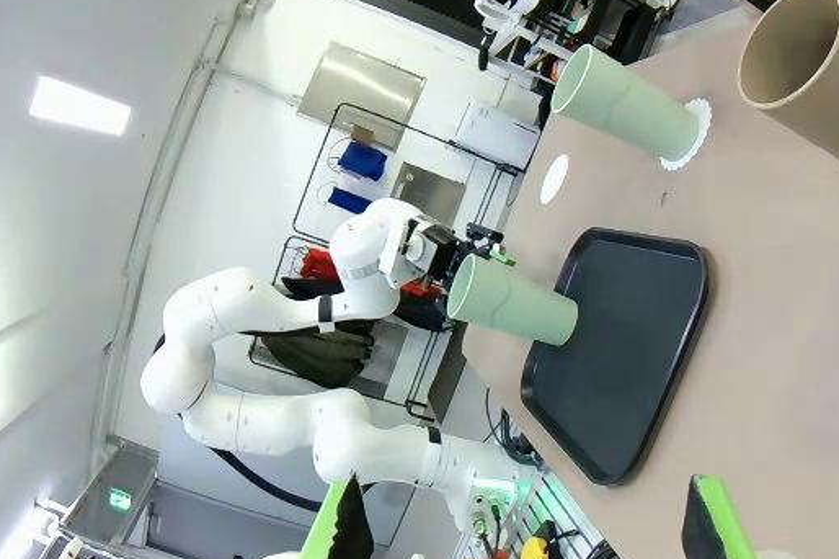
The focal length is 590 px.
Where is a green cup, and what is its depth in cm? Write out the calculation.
Position in the image: (493, 296)
Edges: (453, 284), (576, 318)
Span in the image = sqrt((576 - 453)^2 + (318 - 284)^2) = 128 px
Actual span ≈ 16.7 cm
Distance from the camera = focal length * actual span / span in the image = 590 * 16.7 / 128 = 77.0 cm
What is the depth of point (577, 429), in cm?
69.1
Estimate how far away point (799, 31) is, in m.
0.299
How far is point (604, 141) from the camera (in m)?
0.877
